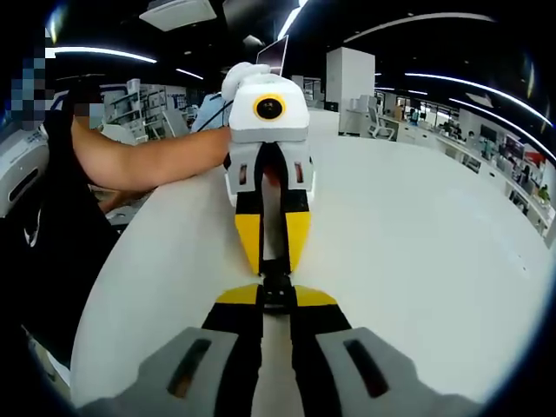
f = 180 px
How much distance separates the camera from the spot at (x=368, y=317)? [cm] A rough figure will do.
About 10 cm.

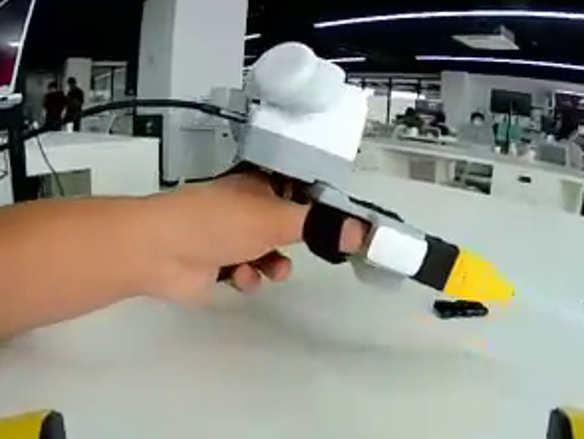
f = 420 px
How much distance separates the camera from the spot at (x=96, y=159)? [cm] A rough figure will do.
About 190 cm.

